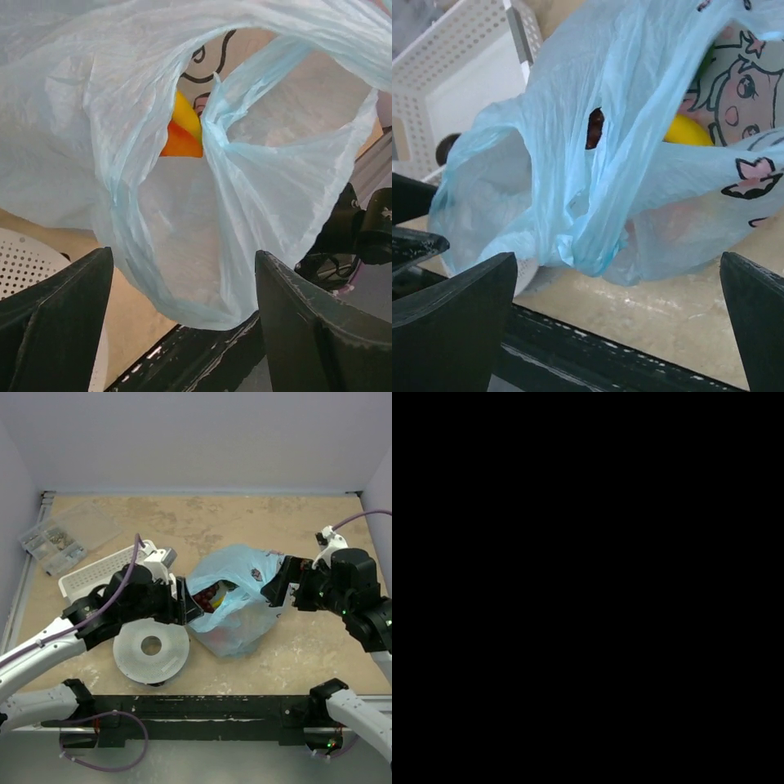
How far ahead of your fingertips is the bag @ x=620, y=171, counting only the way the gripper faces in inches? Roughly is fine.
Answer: 2 inches.
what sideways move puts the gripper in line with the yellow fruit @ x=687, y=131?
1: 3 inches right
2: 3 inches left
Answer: 1
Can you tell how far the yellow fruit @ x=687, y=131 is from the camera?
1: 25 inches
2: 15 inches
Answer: 2
